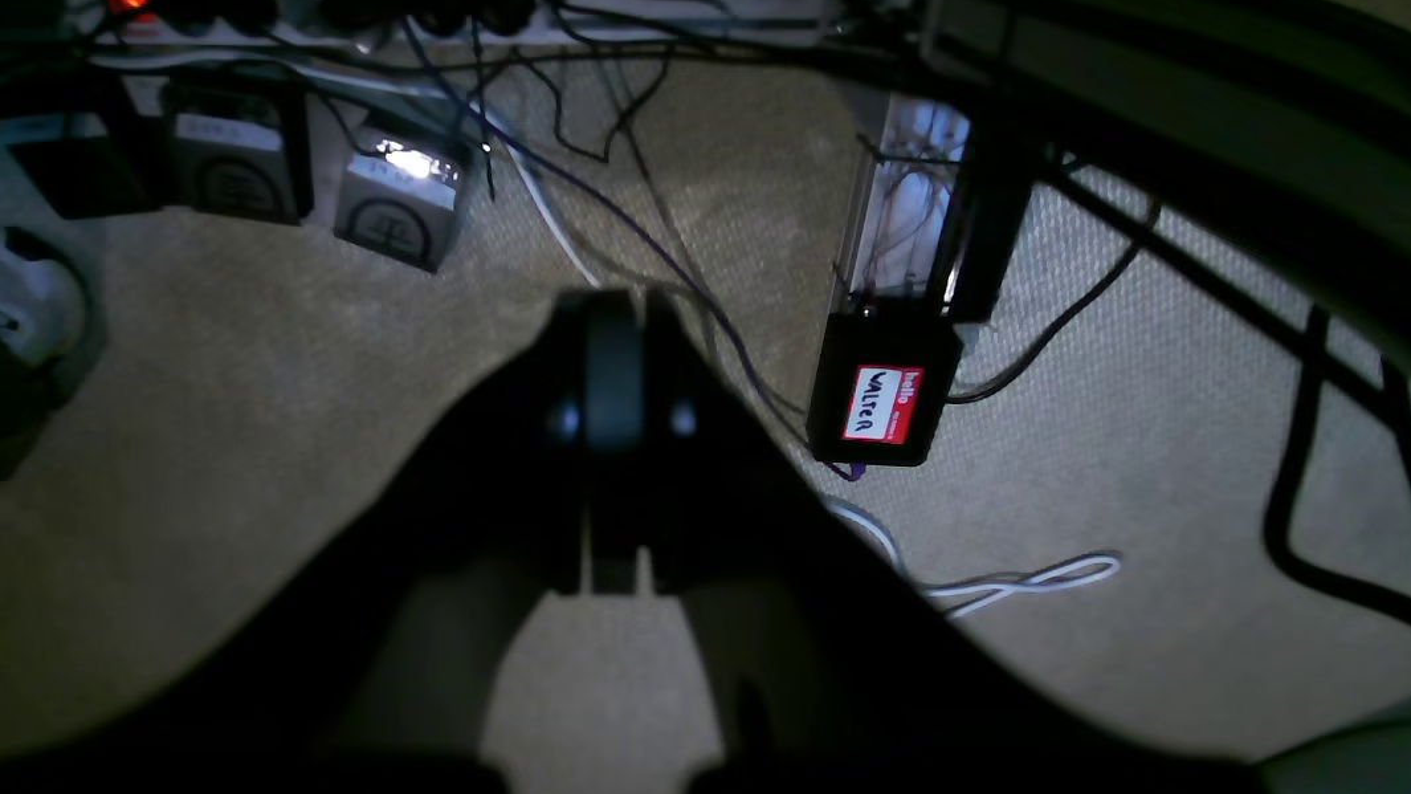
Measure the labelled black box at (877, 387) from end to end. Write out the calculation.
Physical span ~ 10.5 cm
Edge pixels: (816, 376), (945, 401)
Span in the image = sqrt((945 - 816)**2 + (401 - 376)**2) = 131 px
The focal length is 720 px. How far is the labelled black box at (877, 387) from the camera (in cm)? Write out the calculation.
Distance = focal length * physical span / span in the image = 720 * 10.5 / 131 = 57.7 cm
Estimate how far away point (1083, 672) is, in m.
0.837
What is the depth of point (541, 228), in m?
0.622
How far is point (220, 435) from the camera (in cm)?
78.3
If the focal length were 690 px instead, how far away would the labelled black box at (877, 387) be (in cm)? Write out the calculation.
Distance = focal length * physical span / span in the image = 690 * 10.5 / 131 = 55.3 cm
